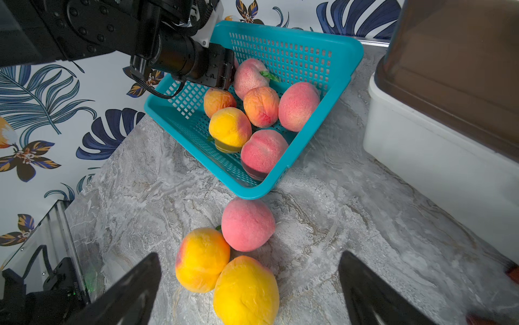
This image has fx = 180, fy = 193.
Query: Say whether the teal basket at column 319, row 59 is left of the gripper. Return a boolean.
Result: false
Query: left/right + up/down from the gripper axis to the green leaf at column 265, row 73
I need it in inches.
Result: 1.0 inches right, 2.7 inches up
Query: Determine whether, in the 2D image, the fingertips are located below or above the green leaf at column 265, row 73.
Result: below
